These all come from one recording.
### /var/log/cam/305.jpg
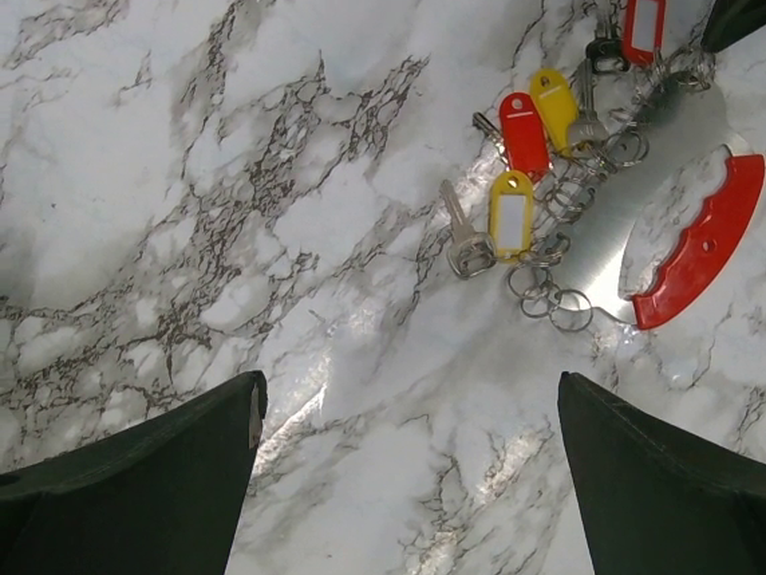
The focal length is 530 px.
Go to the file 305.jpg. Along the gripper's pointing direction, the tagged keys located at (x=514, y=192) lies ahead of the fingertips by 15.2 cm.
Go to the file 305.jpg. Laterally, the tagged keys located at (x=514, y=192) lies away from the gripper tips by 5.1 cm to the right.
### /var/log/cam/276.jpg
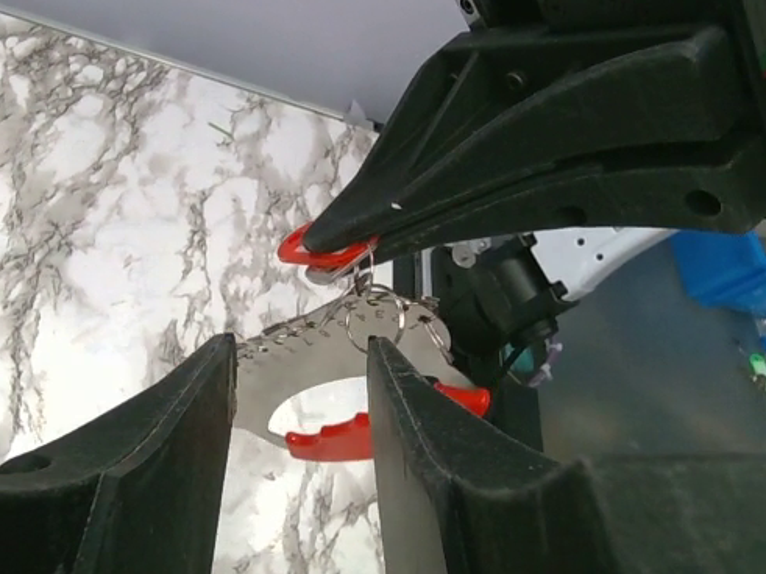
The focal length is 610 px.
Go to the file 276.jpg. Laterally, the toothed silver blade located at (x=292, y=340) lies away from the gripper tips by 0.4 cm to the left.
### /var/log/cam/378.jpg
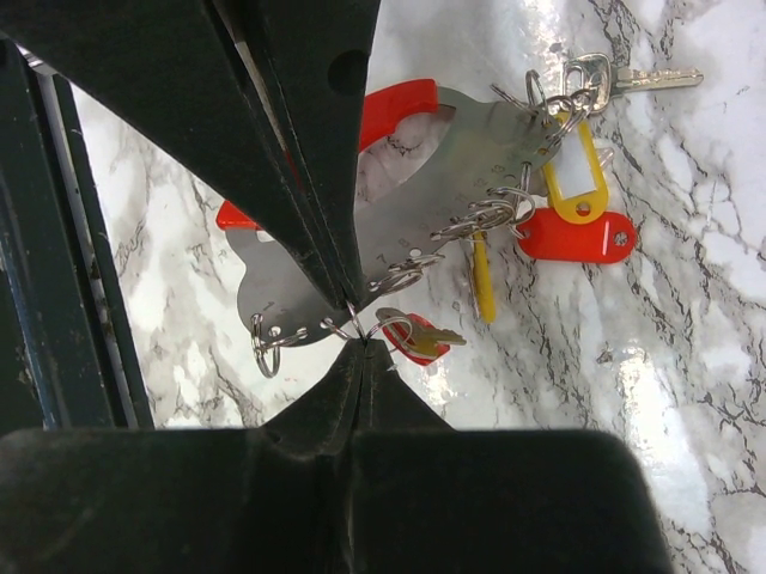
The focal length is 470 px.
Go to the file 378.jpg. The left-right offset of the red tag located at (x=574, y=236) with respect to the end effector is 8.7 cm to the right.
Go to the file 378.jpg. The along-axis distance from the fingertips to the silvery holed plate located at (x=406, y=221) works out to 4.3 cm.
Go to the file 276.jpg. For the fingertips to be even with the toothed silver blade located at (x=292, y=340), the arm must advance 2.6 cm.
